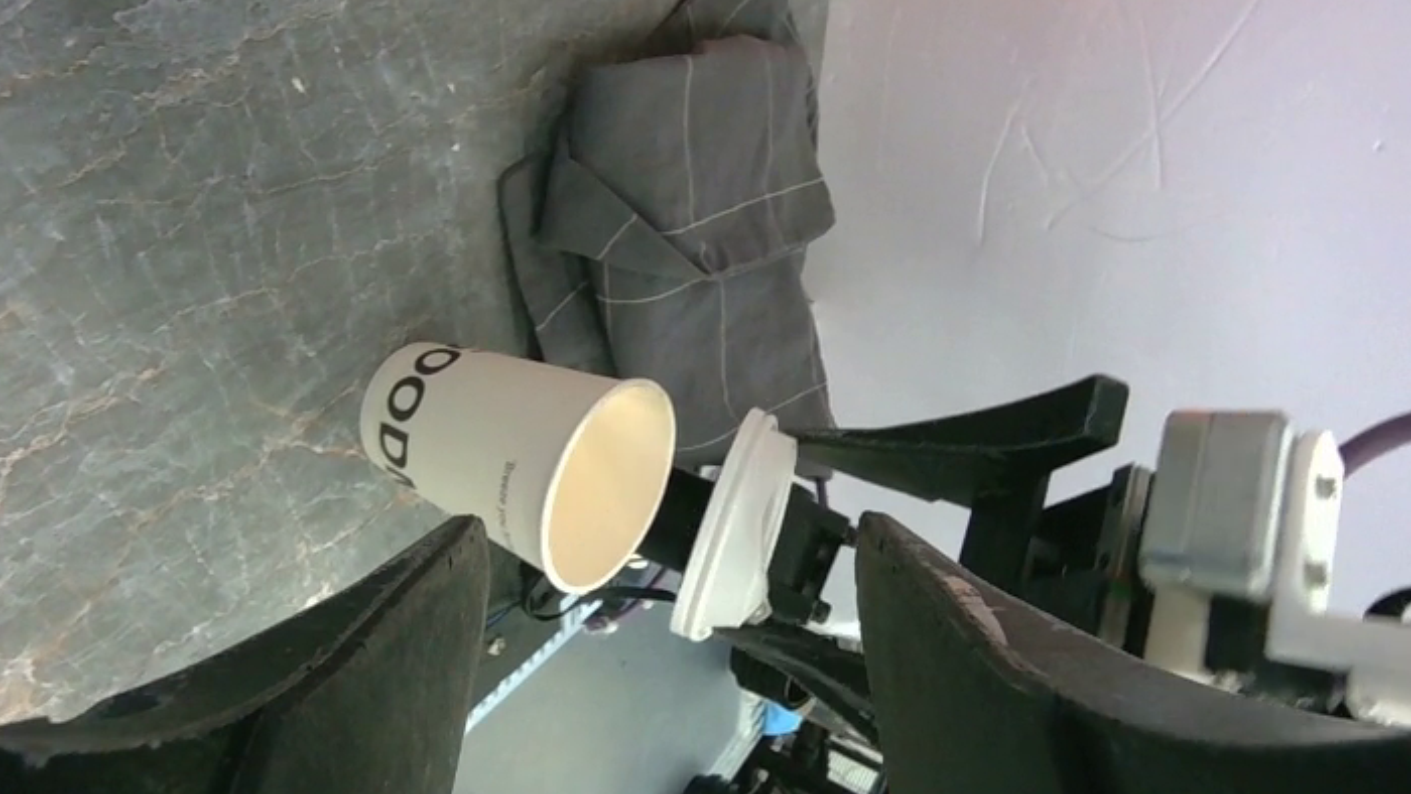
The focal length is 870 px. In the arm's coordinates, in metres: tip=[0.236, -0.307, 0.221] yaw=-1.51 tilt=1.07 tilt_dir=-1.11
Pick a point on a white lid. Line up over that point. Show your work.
White lid: pixel (736, 524)
Going straight down, the gripper lands at: (25, 296)
Error right in the picture ≈ 0.100 m
Error up in the picture ≈ -0.080 m
Picture right, in the arm's axes = (cos(yaw), sin(yaw)) = (cos(-1.51), sin(-1.51)) = (0.061, -0.998)
Picture up, in the arm's axes = (-sin(yaw), cos(yaw)) = (0.998, 0.061)
Move = error right × picture right + error up × picture up = 0.100 × (0.061, -0.998) + (-0.080) × (0.998, 0.061) = (-0.074, -0.105) m
Target = tip + move = (0.236, -0.307) + (-0.074, -0.105) = (0.162, -0.412) m
Distance to move = √((-0.074)² + (-0.105)²) = 0.128 m
Lined up before moving (within 0.02 m)? 0.128 ≥ 0.02, so no
